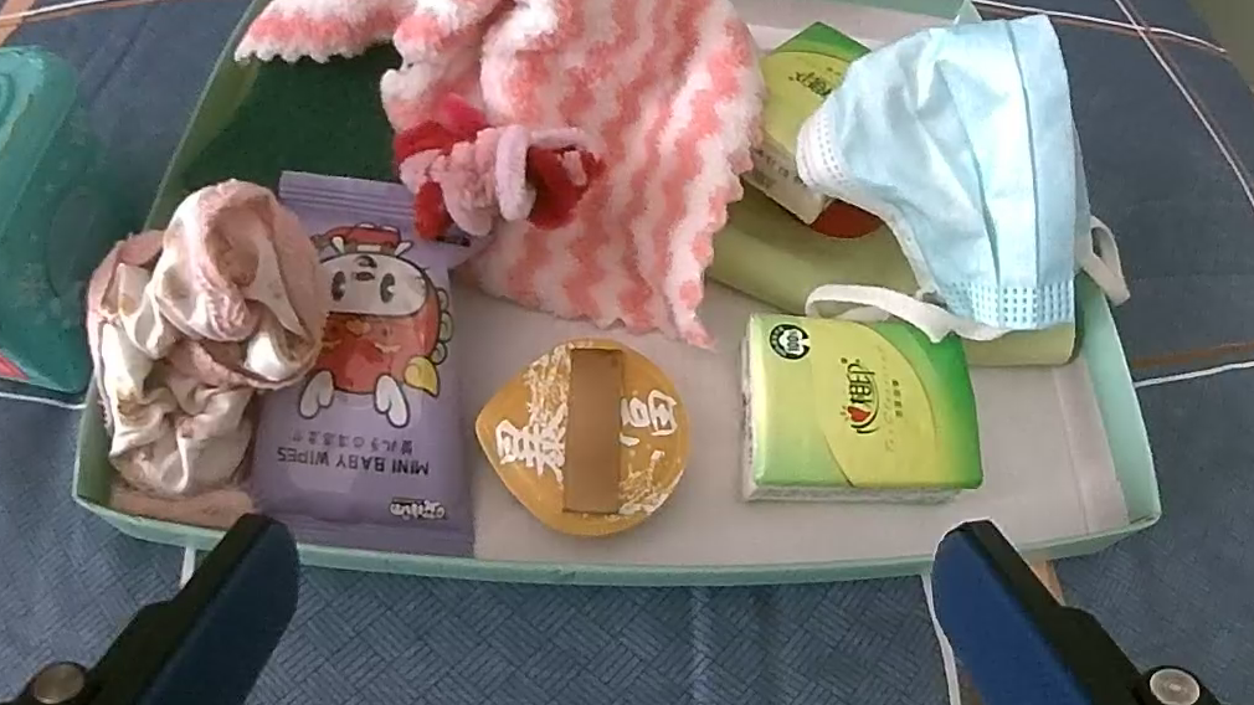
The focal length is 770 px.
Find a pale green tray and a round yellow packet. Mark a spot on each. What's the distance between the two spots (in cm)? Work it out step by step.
Pale green tray: at (1111, 406), depth ≈ 20.0 cm
Round yellow packet: at (590, 431), depth ≈ 18.8 cm
Difference across the image ≈ 16.2 cm
Depth difference = 20.0 − 18.8 = 1.2 cm
Distance = √(difference across the image² + depth difference²) = √(16.2² + 1.2²) = 16.2 cm
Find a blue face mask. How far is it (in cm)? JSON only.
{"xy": [969, 158], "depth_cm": 18.1}
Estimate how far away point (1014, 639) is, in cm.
7.7
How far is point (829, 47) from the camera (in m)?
0.24
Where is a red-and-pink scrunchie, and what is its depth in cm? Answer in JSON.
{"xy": [497, 170], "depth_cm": 17.3}
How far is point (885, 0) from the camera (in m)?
0.30
